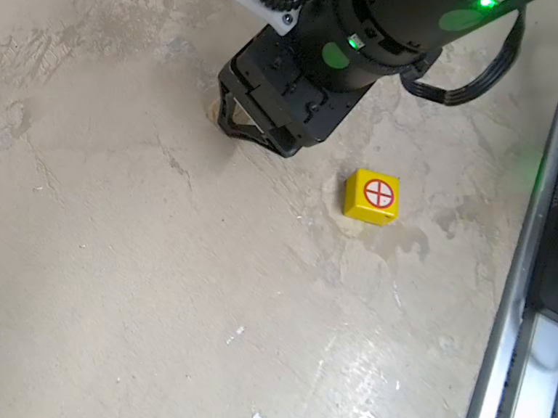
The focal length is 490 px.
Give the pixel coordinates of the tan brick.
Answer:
(246, 120)

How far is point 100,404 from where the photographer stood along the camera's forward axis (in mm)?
297

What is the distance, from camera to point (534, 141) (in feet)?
1.508

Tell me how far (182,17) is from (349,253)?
0.224m

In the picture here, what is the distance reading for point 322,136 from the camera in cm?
29.3

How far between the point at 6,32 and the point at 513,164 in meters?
0.414

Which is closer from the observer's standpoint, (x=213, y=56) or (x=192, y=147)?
(x=192, y=147)

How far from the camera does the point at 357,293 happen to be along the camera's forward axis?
0.374m

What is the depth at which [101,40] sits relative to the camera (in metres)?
0.379

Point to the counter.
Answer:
[57,279]

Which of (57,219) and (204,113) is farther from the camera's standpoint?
(204,113)

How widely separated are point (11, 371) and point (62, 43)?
242 millimetres

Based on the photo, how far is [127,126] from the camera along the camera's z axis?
361 mm

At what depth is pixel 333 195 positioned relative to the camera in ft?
1.292

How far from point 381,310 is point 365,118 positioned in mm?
141

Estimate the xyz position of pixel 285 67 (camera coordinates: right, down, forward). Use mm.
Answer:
(1, -76, 287)

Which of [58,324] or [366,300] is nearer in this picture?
[58,324]

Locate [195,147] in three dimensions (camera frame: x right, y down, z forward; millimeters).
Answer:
(-65, -45, 373)

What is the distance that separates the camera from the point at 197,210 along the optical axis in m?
0.357
